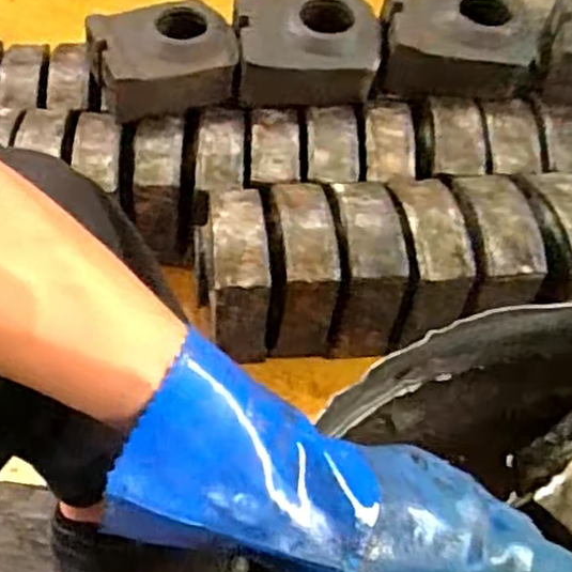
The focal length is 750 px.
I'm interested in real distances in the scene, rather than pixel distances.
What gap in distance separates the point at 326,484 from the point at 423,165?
728 millimetres

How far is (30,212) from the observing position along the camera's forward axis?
0.33 meters

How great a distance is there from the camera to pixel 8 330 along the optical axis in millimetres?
317

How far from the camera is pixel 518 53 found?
108.2cm

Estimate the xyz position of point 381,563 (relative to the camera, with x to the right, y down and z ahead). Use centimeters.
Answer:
(4.2, 12.8, 35.7)

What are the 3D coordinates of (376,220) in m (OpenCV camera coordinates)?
(0.101, -0.076, 0.932)

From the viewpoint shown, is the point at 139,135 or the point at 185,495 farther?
the point at 139,135

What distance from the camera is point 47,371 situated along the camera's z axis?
0.33 meters

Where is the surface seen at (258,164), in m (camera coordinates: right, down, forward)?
(-0.041, -0.158, 1.002)

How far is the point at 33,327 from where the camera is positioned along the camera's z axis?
12.59 inches

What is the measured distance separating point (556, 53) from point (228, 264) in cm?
53.6

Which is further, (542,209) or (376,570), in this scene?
(542,209)

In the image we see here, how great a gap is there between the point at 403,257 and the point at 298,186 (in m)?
0.16

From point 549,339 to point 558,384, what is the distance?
0.06 metres

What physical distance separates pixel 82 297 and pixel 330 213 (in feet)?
2.06

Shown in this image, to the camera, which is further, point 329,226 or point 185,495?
point 329,226

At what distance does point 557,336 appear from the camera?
0.58 m

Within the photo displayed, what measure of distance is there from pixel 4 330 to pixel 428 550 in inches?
8.60

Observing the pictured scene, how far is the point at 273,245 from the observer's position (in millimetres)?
911

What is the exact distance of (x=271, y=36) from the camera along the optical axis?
103.1 cm

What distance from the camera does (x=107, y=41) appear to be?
995 millimetres
